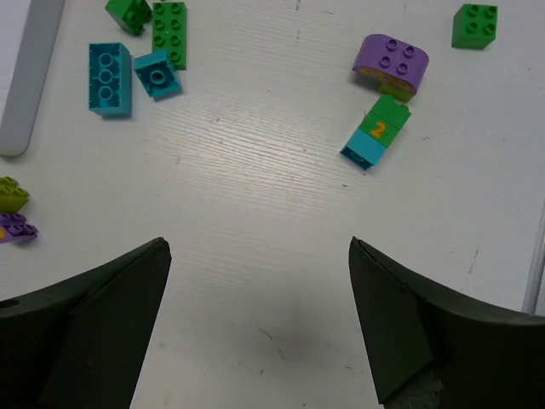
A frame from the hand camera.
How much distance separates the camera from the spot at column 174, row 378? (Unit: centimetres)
32.2
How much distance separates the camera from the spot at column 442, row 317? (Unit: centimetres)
7.0
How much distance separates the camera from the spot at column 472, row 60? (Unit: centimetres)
32.6
